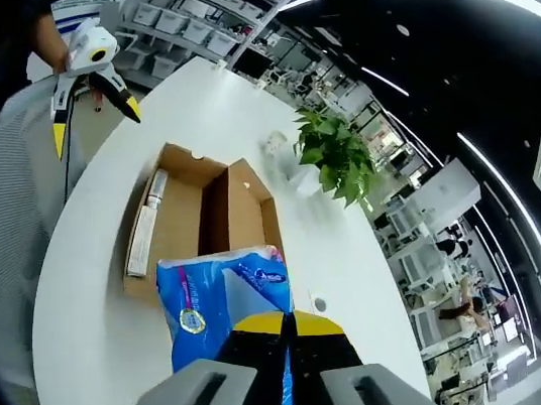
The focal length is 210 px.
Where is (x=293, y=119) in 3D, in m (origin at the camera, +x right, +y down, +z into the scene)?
(0.161, -0.625, 1.502)

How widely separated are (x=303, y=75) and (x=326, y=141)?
6.330 m

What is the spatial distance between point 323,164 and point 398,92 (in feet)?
19.069

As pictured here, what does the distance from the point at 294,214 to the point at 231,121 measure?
475mm

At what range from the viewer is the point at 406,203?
2950 mm

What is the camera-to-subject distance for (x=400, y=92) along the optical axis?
170.08 inches

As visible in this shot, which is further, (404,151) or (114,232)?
(404,151)

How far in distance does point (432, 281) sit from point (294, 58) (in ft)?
21.954

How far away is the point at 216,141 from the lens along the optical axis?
67.4 cm

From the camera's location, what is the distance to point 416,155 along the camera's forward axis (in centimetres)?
505.5

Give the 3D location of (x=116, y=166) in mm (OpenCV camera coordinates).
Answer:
(-339, -81, 373)

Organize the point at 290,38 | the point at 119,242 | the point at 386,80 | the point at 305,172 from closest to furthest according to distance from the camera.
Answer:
1. the point at 119,242
2. the point at 305,172
3. the point at 386,80
4. the point at 290,38

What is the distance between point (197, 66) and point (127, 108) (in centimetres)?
107.4

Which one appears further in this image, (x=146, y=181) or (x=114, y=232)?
(x=146, y=181)

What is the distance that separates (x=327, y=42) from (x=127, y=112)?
279.50 inches

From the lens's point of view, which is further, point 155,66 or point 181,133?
point 155,66

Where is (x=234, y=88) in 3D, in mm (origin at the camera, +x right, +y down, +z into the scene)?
(-235, -713, 1179)

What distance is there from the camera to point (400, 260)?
2308mm

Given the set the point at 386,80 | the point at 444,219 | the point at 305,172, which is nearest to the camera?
the point at 305,172

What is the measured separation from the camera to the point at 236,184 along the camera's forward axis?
469mm

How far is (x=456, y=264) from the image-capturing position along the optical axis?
12.998 feet

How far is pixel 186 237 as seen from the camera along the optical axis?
1.276 ft

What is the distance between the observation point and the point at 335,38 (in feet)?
14.581
